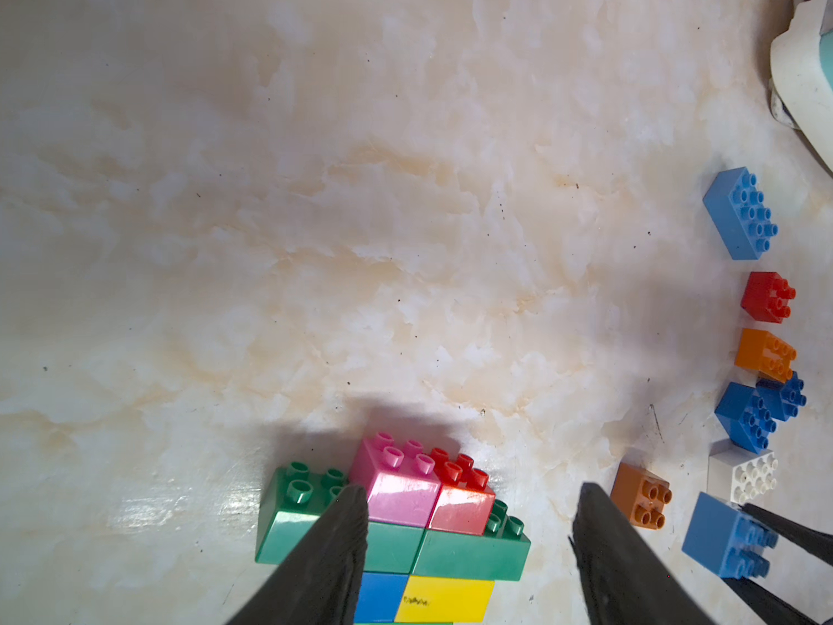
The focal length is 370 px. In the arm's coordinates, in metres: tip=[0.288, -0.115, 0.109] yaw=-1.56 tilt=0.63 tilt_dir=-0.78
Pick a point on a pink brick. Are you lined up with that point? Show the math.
Pink brick: pixel (394, 471)
Where the gripper would land if lowered vertically: (376, 401)
Error right in the image: about 0.001 m
Error up in the image: about -0.020 m
Image right, in the arm's axes = (cos(yaw), sin(yaw)) = (cos(-1.56), sin(-1.56)) = (0.011, -1.000)
Image up, in the arm's axes = (-sin(yaw), cos(yaw)) = (1.000, 0.011)
Move = error right * image right + error up * image up = 0.001 * (0.011, -1.000) + (-0.020) * (1.000, 0.011) = (-0.020, -0.001) m
New position = tip + move = (0.288, -0.115) + (-0.020, -0.001) = (0.268, -0.116) m
Distance to move = sqrt((-0.020)^2 + (-0.001)^2) = 0.02002 m
Lined up (within 0.02 m)? 0.02002 >= 0.02, so no
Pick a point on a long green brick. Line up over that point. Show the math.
Long green brick: pixel (453, 554)
Where the gripper would land if lowered vertically: (376, 401)
Error right in the image: about 0.027 m
Error up in the image: about -0.062 m
Image right, in the arm's axes = (cos(yaw), sin(yaw)) = (cos(-1.56), sin(-1.56)) = (0.011, -1.000)
Image up, in the arm's axes = (-sin(yaw), cos(yaw)) = (1.000, 0.011)
Move = error right * image right + error up * image up = 0.027 * (0.011, -1.000) + (-0.062) * (1.000, 0.011) = (-0.062, -0.028) m
New position = tip + move = (0.288, -0.115) + (-0.062, -0.028) = (0.226, -0.143) m
Distance to move = sqrt((-0.062)^2 + (-0.028)^2) = 0.068 m
Lined up before the move (within 0.02 m)? 0.068 >= 0.02, so no
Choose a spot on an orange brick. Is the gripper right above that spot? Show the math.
Orange brick: pixel (764, 354)
Where the gripper would land if lowered vertically: (376, 401)
Error right in the image: about 0.318 m
Error up in the image: about -0.004 m
Image right, in the arm's axes = (cos(yaw), sin(yaw)) = (cos(-1.56), sin(-1.56)) = (0.011, -1.000)
Image up, in the arm's axes = (-sin(yaw), cos(yaw)) = (1.000, 0.011)
Move = error right * image right + error up * image up = 0.318 * (0.011, -1.000) + (-0.004) * (1.000, 0.011) = (-0.001, -0.318) m
New position = tip + move = (0.288, -0.115) + (-0.001, -0.318) = (0.287, -0.433) m
Distance to move = sqrt((-0.001)^2 + (-0.318)^2) = 0.318 m
Lined up (within 0.02 m)? 0.318 >= 0.02, so no
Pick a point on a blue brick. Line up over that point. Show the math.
Blue brick: pixel (726, 538)
Where the gripper would land if lowered vertically: (376, 401)
Error right in the image: about 0.159 m
Error up in the image: about -0.069 m
Image right, in the arm's axes = (cos(yaw), sin(yaw)) = (cos(-1.56), sin(-1.56)) = (0.011, -1.000)
Image up, in the arm's axes = (-sin(yaw), cos(yaw)) = (1.000, 0.011)
Move = error right * image right + error up * image up = 0.159 * (0.011, -1.000) + (-0.069) * (1.000, 0.011) = (-0.067, -0.160) m
New position = tip + move = (0.288, -0.115) + (-0.067, -0.160) = (0.221, -0.275) m
Distance to move = sqrt((-0.067)^2 + (-0.160)^2) = 0.173 m
Lined up before the move (within 0.02 m)? 0.173 >= 0.02, so no
